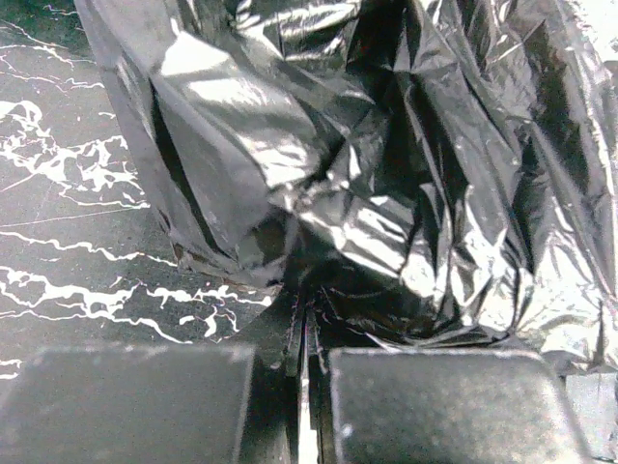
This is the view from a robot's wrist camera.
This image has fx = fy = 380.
**Question:** How far is the surface at (x=20, y=113) from where the picture was taken?
**Answer:** 30.8 centimetres.

**Question:** Report the depth value at the surface at (x=77, y=290).
**Answer:** 29.5 centimetres.

**Question:** What's the depth of the surface at (x=178, y=308) in this frame?
**Answer:** 30.8 centimetres.

**Question:** From the camera, how far is the surface at (x=98, y=292)?
**Answer:** 29.7 centimetres.

**Question:** How far away does the surface at (x=36, y=300) sit from the point where this was shot?
**Answer:** 28.7 centimetres.

